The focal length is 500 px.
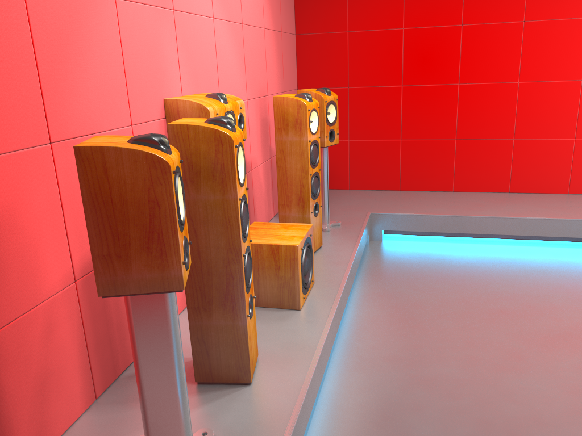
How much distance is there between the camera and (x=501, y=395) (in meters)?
2.28

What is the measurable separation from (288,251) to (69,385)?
1.15 metres

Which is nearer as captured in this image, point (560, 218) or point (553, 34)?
point (560, 218)

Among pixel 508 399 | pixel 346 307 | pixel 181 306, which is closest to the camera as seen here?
pixel 508 399

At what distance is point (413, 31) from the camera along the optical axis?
4.51 metres

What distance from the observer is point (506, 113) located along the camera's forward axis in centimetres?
451

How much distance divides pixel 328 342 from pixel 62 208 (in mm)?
1348

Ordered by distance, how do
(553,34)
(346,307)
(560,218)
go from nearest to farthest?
(346,307), (560,218), (553,34)

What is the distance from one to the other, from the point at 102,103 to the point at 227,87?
4.35ft

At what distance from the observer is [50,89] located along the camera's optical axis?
1.67 metres

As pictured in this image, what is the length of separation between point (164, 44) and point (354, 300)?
1.90 meters

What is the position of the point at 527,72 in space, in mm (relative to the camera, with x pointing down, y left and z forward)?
(-1267, -2052, 4380)

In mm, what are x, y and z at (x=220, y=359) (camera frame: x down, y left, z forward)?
(559, 277, 1986)

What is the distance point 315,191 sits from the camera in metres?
3.29

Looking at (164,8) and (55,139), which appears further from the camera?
(164,8)

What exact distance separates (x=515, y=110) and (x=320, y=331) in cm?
317

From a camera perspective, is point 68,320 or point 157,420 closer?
point 157,420

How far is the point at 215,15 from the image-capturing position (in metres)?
2.95

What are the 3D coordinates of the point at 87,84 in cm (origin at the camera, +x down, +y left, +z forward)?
(-49, 74, 185)

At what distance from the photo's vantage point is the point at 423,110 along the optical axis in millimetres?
4680

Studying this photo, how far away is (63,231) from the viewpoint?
1747 mm

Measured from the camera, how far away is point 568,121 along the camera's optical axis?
4.41 m

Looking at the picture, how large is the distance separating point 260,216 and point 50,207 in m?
2.28
